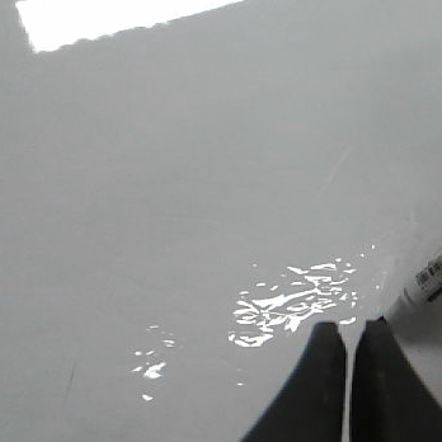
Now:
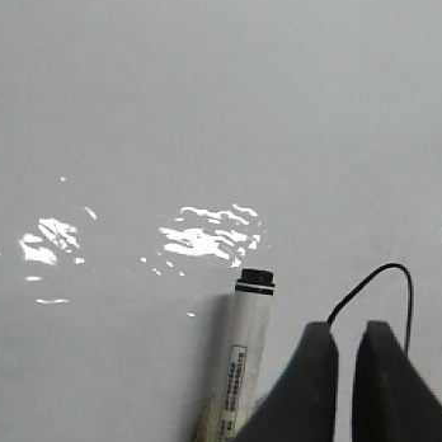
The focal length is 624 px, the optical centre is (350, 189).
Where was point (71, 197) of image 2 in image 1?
[114, 272]
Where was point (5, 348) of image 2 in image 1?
[110, 412]
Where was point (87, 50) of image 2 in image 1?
[79, 151]
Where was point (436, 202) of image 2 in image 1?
[429, 155]
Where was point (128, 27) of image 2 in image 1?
[105, 120]
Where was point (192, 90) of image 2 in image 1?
[176, 148]
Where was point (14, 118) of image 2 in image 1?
[44, 228]
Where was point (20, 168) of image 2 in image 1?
[65, 264]
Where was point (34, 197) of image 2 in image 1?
[85, 283]
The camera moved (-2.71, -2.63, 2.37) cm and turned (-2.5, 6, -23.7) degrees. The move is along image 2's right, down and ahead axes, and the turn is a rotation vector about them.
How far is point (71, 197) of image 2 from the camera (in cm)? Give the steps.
Match in image 1: (114, 272)
Lens distortion: small
Corrected for the turn = (114, 272) rotated by (2.5, -6, 23.7) degrees = (29, 128)
Parallax in y = 128 - 197 = -69 px
Pixels from centre = 128 - 189 = -61 px
Depth = (focal length * move down - pixels from centre * move ahead) / parallax = (624 * (-2.63) - (-61) * 2.37) / (-69) = (-1641.12 - (-144.57)) / (-69) = -1496.55 / (-69) = 21.7 cm
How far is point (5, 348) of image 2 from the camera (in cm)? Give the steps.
Match in image 1: (110, 412)
Lens distortion: too large to triangulate
Estimated depth: about 20.9 cm
